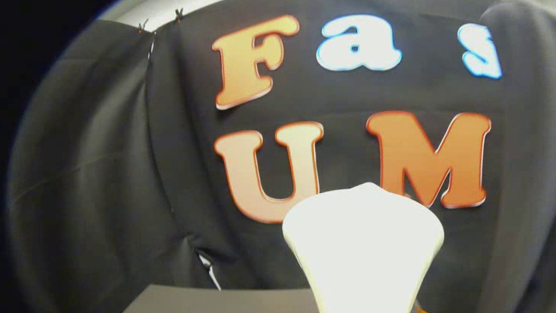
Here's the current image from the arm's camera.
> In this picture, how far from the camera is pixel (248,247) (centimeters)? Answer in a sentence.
Pixel (248,247) appears at a camera distance of 88.1 centimeters.
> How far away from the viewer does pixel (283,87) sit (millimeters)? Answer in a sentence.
The camera sees pixel (283,87) at a depth of 766 millimeters.
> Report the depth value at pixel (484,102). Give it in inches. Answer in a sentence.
Seen from the camera, pixel (484,102) lies at a depth of 22.3 inches.
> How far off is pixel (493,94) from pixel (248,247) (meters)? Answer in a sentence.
distance from pixel (248,247) to pixel (493,94) is roughly 1.052 meters
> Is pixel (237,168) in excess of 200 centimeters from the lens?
nope
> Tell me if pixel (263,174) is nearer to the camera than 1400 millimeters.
yep
